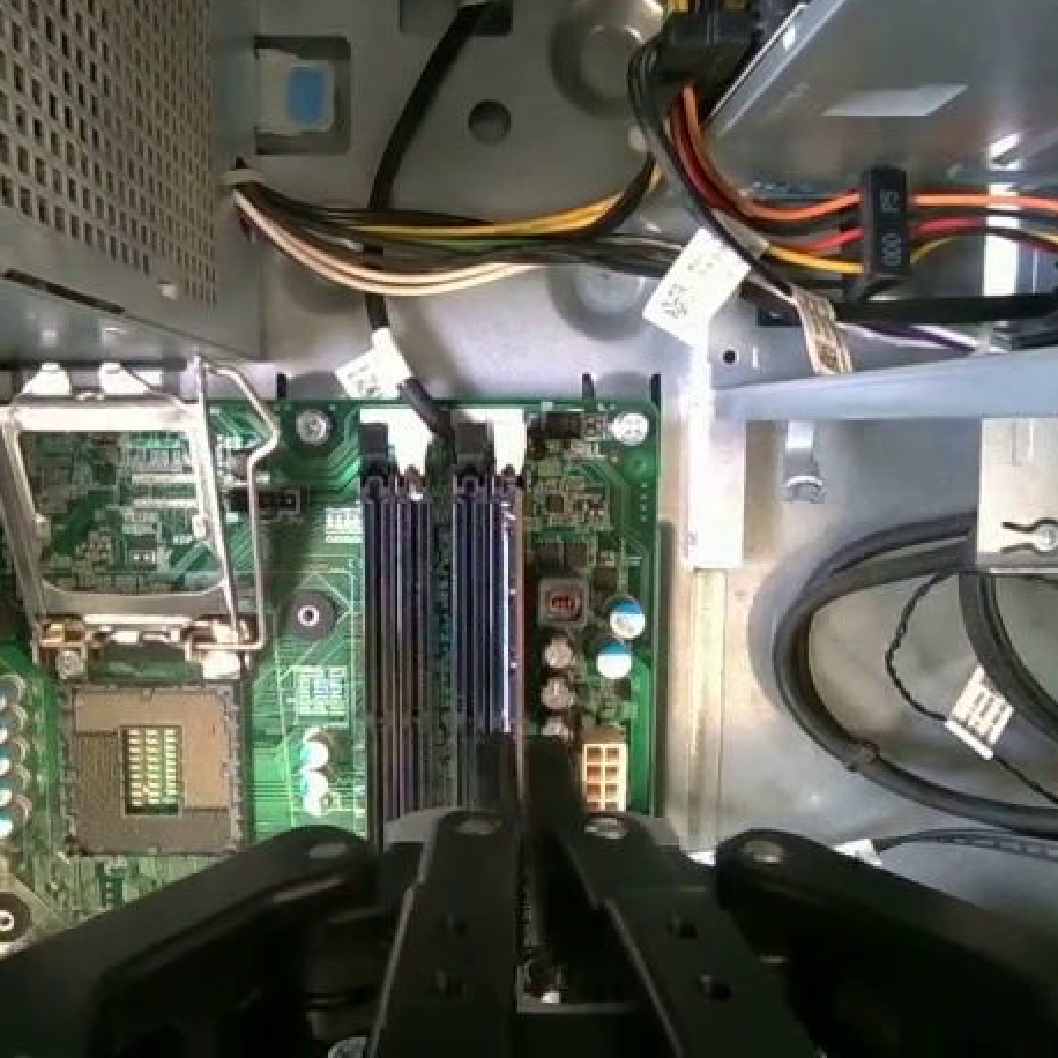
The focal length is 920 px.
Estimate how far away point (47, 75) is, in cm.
10.2
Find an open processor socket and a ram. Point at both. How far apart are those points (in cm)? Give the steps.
Open processor socket: at (146, 758), depth ≈ 21.5 cm
Ram: at (509, 645), depth ≈ 20.0 cm
Gap across the image ≈ 9.0 cm
Depth gap = 21.5 - 20.0 = 1.5 cm
Distance = sqrt(gap across the image^2 + depth gap^2) = sqrt(9.0^2 + 1.5^2) = 9.1 cm
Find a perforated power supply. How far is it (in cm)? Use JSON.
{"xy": [21, 112], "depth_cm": 9.6}
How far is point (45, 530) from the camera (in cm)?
19.6
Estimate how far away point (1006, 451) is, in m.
0.167
